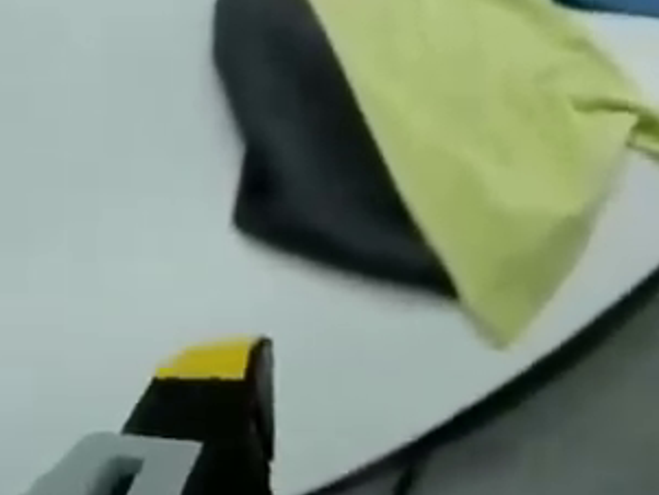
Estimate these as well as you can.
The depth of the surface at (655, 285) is 26.9 centimetres.
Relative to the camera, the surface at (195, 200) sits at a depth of 25.9 centimetres.
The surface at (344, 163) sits 25.4 centimetres from the camera.
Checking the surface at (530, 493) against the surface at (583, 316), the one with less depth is the surface at (530, 493).
